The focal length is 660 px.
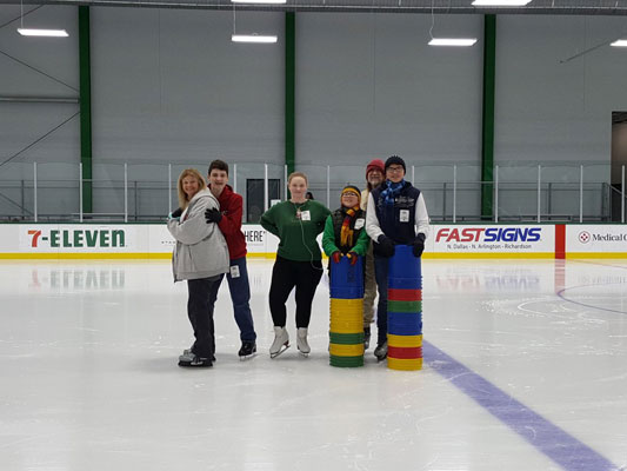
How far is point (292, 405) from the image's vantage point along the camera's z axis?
396 cm

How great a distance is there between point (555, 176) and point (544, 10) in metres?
4.69

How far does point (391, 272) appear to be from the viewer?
4984 mm

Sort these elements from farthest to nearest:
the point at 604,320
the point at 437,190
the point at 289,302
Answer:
the point at 437,190 → the point at 289,302 → the point at 604,320

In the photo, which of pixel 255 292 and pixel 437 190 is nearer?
pixel 255 292

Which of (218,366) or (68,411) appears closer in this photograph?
(68,411)

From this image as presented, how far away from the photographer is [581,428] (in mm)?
3550

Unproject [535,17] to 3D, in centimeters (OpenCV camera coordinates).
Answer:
(732, -719, 2188)

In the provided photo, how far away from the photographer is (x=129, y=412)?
3.80 meters

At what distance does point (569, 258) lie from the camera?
57.6ft

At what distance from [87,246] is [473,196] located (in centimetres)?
1057

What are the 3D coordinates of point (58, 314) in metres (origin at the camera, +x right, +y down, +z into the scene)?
(-2.88, 0.90, 7.43)

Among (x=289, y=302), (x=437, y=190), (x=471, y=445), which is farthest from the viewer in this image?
(x=437, y=190)

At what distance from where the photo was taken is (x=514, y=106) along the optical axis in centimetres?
2175

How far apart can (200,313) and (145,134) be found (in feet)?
55.9

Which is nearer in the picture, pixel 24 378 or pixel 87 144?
pixel 24 378

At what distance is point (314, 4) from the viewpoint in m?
17.8

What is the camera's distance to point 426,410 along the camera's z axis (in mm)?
3877

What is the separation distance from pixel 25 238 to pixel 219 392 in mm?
14273

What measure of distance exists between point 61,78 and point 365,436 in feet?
65.4

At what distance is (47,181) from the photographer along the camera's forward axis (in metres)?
17.4

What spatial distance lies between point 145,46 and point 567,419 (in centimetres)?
1974

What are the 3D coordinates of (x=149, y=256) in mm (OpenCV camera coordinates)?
(-4240, 534, 17108)
